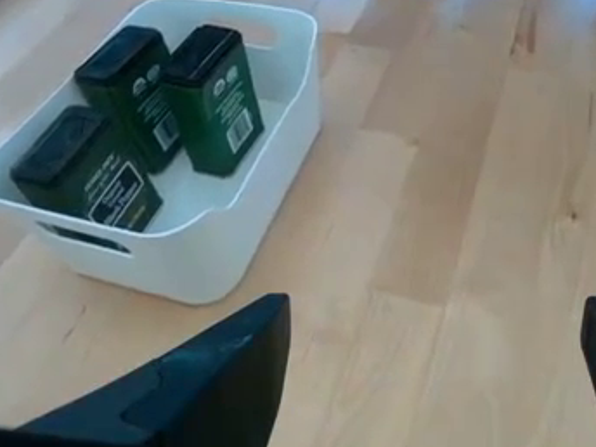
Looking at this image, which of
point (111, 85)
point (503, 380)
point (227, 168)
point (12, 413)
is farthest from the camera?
point (227, 168)

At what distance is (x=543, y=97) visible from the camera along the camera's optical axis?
406 mm

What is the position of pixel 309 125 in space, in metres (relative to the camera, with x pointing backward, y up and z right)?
(-0.392, 0.068, 0.009)

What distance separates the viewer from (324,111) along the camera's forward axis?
433mm

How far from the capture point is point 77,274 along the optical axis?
0.373m

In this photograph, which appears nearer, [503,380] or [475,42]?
[503,380]

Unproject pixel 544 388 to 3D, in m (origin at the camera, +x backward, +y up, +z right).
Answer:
(-0.276, -0.086, 0.128)

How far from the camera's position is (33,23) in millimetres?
571

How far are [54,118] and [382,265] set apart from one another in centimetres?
21.5

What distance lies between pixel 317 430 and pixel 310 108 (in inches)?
8.32

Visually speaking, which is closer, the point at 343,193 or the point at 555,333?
the point at 555,333

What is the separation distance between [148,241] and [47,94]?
0.280 meters

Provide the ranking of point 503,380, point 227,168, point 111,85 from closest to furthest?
1. point 503,380
2. point 111,85
3. point 227,168

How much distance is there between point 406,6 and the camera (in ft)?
1.653

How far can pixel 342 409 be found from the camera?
0.290 metres

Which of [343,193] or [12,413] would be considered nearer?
[12,413]

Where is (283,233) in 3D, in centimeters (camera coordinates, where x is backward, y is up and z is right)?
(-36.6, -0.6, -0.8)

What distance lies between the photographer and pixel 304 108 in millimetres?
374

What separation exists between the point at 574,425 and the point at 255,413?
0.233 metres

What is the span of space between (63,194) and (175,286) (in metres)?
0.076

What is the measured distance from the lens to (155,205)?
384 millimetres

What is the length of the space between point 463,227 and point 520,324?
7.3 centimetres

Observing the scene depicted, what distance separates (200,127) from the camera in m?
0.365
